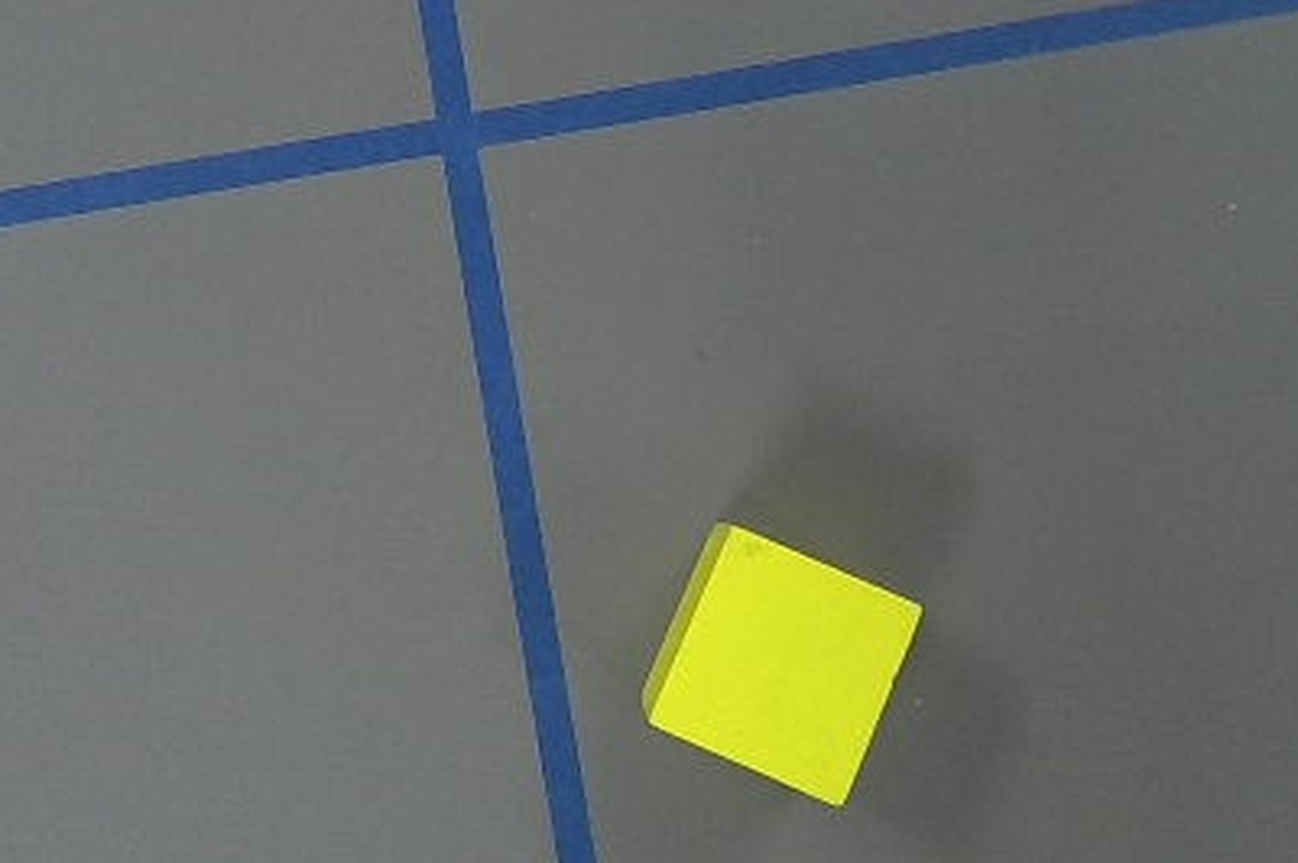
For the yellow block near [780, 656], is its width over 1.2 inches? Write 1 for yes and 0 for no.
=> 1
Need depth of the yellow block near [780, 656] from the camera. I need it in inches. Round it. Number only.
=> 14
